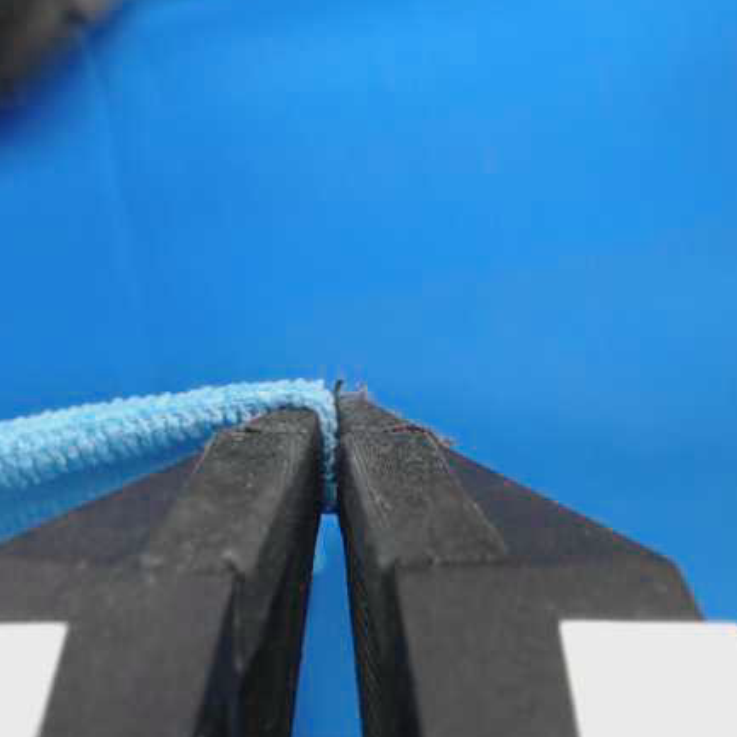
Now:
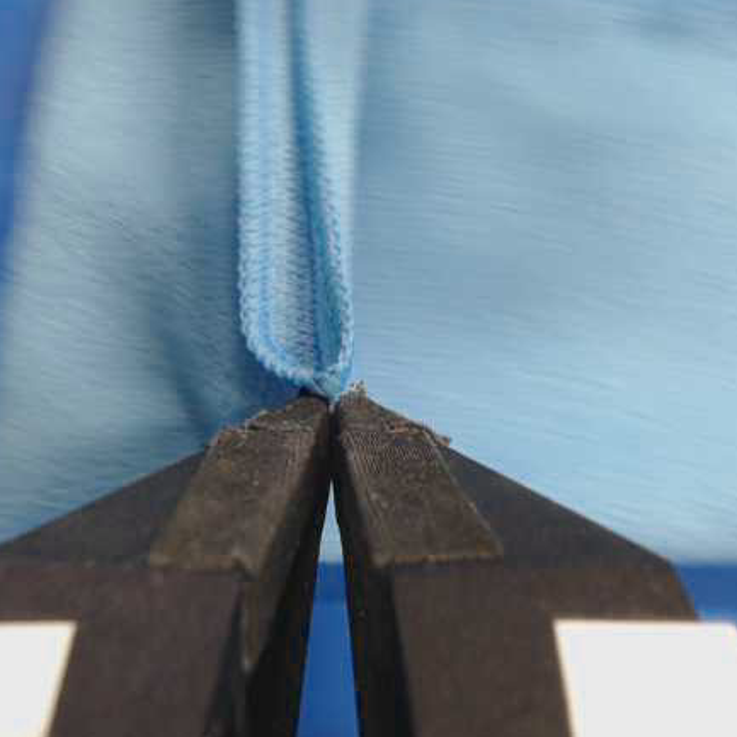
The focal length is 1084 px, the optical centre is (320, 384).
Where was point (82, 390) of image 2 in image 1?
out of view
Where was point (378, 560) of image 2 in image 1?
on the gripper
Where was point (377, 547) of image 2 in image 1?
on the gripper
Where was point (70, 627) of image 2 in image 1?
on the gripper
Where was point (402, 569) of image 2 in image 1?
on the gripper
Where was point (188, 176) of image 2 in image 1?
out of view
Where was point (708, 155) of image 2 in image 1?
out of view
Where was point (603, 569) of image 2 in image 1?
on the gripper
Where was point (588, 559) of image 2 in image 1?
on the gripper
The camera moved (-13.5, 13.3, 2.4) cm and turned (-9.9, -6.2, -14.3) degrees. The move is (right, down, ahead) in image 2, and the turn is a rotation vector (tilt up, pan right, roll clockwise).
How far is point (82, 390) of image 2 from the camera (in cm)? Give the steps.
Same point in image 1: out of view, so can't triangulate
Depth ≈ 21.4 cm
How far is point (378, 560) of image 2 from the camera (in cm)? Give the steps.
Same point in image 1: it moves with the camera, so can't triangulate
Depth ≈ 9.8 cm
